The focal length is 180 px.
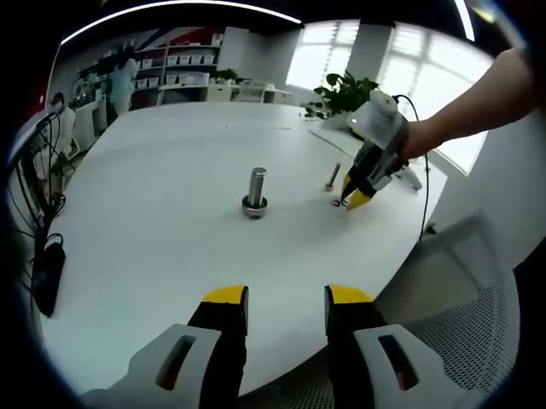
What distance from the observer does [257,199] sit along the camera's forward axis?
239mm

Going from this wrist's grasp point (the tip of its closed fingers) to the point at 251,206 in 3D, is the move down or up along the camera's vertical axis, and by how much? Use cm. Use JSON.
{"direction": "up", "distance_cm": 5.1}

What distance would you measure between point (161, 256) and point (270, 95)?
2978 mm

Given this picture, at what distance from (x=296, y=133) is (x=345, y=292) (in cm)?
62.5

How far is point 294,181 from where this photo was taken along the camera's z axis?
13.97 inches

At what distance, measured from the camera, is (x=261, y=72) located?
3.89 m

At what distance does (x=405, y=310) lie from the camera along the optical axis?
163 mm

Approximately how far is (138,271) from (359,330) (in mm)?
213

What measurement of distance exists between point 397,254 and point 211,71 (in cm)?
522.4

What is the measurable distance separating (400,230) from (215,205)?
349mm

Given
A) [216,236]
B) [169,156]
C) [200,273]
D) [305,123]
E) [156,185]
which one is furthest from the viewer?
[305,123]

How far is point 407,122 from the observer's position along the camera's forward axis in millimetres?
201

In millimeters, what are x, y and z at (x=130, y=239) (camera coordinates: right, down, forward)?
(-197, 42, 167)

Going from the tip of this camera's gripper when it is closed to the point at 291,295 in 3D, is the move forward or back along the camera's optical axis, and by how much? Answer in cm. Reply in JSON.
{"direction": "forward", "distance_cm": 5.2}

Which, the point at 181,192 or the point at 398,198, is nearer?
the point at 181,192

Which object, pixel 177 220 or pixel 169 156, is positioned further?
pixel 169 156

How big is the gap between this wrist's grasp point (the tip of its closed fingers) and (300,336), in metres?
0.08

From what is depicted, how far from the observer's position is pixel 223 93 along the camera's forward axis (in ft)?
7.47

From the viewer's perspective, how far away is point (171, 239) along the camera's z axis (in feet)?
0.62

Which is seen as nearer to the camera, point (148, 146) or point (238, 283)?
point (238, 283)

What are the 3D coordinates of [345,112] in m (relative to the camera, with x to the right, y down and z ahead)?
(0.336, -0.508, 0.837)

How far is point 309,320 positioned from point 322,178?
0.990ft

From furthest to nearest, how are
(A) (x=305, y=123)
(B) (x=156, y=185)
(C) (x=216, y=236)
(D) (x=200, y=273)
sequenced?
(A) (x=305, y=123)
(B) (x=156, y=185)
(C) (x=216, y=236)
(D) (x=200, y=273)

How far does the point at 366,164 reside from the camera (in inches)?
11.55

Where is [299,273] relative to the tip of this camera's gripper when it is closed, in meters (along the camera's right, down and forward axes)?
(0.022, 0.027, 0.075)

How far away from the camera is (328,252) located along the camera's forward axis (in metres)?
0.23

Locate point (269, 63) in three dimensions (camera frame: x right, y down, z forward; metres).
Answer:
(-0.375, -3.754, 3.604)
